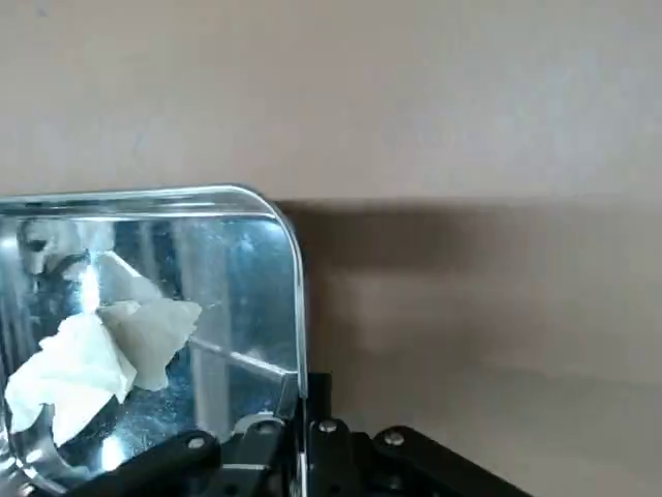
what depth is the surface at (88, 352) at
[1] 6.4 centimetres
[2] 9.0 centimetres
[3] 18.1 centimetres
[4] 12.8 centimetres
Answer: 3
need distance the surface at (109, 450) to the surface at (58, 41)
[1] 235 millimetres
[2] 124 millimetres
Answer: 1
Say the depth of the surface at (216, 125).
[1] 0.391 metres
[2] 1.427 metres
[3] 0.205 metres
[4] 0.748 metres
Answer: 3
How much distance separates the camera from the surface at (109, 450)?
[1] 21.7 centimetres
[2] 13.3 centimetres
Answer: 1
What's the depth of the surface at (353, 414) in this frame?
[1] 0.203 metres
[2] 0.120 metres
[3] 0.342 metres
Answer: 1
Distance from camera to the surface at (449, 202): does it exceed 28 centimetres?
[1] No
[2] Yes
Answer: 1
